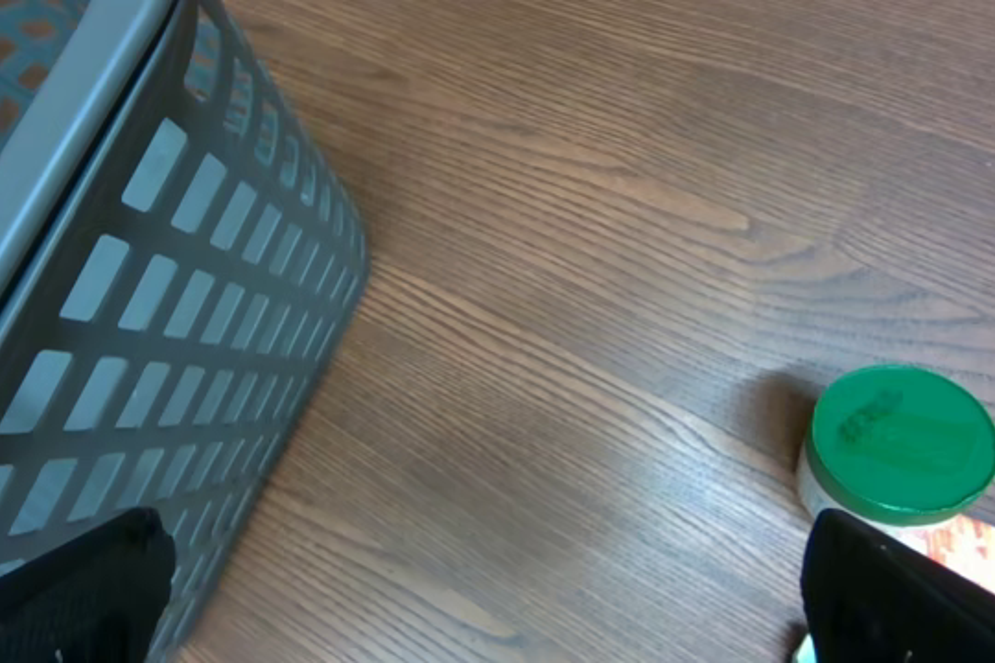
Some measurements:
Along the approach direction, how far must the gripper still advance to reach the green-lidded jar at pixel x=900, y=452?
0.131 metres.
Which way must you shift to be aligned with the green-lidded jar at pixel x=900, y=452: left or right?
Right.
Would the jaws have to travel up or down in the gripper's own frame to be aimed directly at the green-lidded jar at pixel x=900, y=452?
Down.
